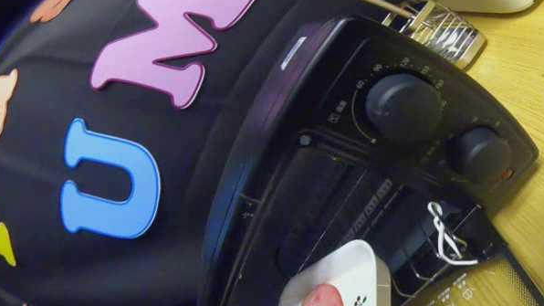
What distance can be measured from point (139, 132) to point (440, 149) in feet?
2.258

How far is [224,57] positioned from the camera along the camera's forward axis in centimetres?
64.5

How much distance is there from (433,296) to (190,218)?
0.660 m

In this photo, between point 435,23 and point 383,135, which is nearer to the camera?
point 383,135

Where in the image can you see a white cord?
[446, 236]

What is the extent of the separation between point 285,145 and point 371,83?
53mm

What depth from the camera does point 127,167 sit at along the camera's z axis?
71.0cm

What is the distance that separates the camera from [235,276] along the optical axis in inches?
7.21

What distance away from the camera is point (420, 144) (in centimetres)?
14.7

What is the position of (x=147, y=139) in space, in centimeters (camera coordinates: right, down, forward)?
(-31.0, -5.8, 69.4)

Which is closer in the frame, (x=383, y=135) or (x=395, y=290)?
(x=383, y=135)

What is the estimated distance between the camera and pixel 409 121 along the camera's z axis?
0.129m

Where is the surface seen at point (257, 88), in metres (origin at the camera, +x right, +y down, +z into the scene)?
(-0.041, -0.168, 0.671)

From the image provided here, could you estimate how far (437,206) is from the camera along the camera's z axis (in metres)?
0.177

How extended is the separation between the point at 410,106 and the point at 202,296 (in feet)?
0.708

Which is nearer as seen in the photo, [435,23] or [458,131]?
[458,131]

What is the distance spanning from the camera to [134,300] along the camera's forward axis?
2.575ft

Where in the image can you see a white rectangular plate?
(357, 279)

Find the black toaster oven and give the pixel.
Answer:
(371, 164)

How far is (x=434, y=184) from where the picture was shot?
0.164m

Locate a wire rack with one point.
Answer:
(446, 35)
